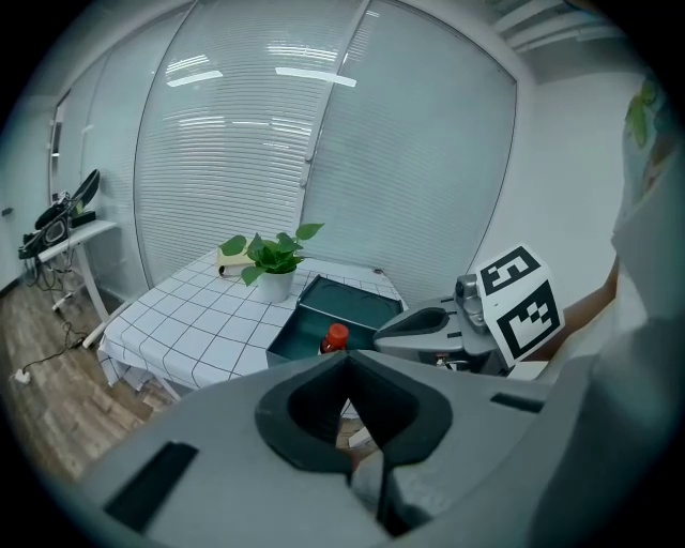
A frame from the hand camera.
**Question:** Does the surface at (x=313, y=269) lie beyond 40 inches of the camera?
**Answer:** No

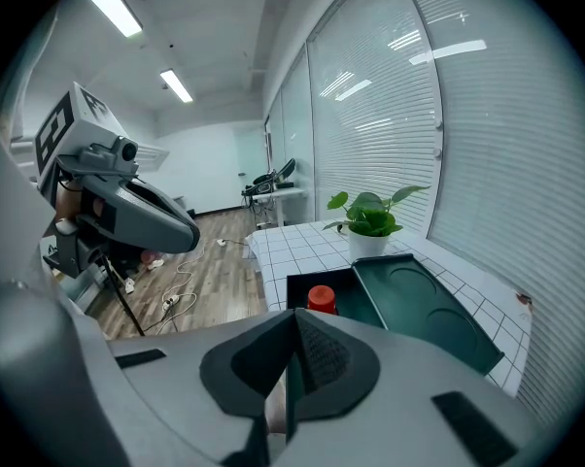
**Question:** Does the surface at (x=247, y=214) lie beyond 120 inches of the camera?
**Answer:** Yes

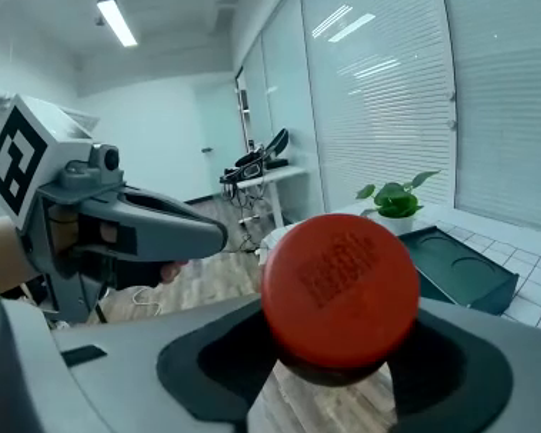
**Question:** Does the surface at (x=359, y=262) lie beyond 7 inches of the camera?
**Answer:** No

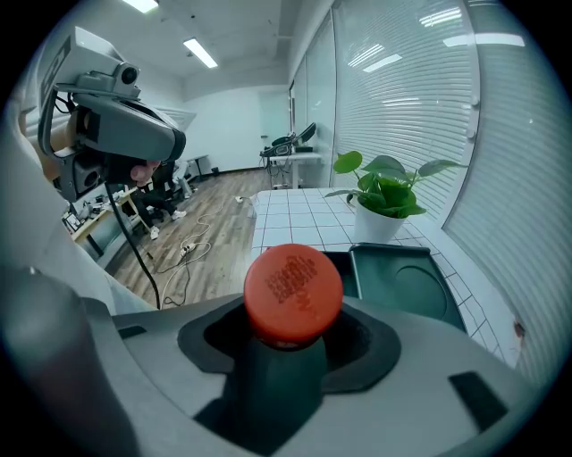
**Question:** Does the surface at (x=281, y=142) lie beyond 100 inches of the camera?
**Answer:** No

